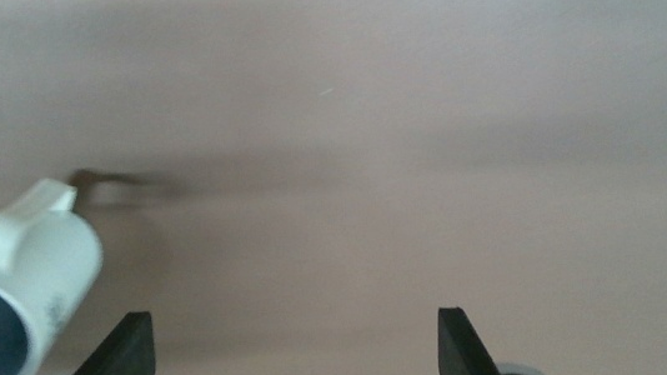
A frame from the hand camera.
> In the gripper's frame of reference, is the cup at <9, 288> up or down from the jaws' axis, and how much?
Move the gripper 2.6 centimeters down.
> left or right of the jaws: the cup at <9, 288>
From what I can see, left.
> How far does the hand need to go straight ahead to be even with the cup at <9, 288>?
Approx. 8.3 centimeters.
